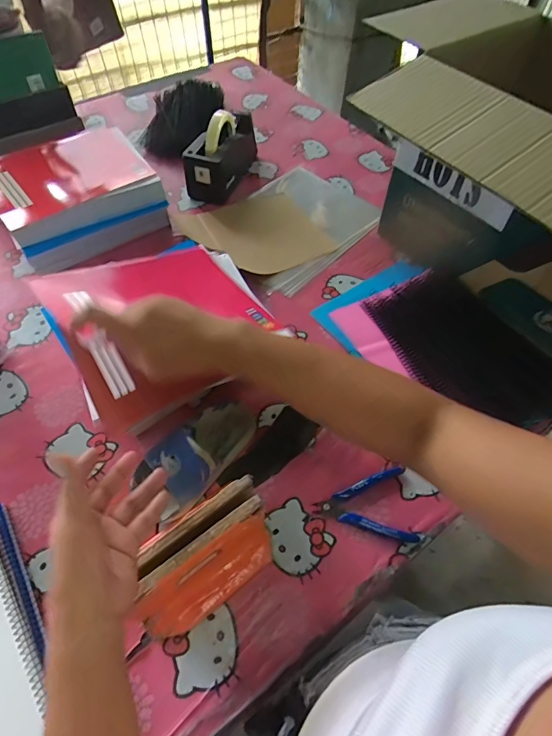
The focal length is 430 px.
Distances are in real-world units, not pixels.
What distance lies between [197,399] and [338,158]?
690 mm

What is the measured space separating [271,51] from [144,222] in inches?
74.07

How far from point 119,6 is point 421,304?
5.269 ft

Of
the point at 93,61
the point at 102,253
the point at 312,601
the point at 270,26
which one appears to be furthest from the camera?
the point at 270,26

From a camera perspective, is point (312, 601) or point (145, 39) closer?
point (312, 601)

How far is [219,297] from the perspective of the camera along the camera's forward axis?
621mm

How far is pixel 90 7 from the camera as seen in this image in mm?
1401

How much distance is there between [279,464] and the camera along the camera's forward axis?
0.565 metres

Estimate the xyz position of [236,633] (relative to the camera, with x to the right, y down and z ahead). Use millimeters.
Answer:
(-42, 278, 448)

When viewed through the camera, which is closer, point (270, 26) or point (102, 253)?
point (102, 253)

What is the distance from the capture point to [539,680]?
193 mm

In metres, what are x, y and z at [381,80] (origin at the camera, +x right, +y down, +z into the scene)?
(0.132, -0.361, 0.532)

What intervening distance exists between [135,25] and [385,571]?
1957 millimetres

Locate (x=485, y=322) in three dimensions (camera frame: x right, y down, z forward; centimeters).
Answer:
(34.4, -7.5, 70.2)

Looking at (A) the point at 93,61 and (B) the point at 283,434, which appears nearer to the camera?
(B) the point at 283,434

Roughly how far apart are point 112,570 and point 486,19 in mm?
1035

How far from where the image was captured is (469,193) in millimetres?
603

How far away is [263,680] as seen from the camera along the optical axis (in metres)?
0.426

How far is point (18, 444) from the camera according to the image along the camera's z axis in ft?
1.820

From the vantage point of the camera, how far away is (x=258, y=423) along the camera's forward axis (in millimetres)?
587

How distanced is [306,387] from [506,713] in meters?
0.239

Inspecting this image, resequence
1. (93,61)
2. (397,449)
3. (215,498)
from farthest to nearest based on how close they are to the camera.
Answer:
(93,61) > (215,498) > (397,449)

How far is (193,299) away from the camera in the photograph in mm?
633
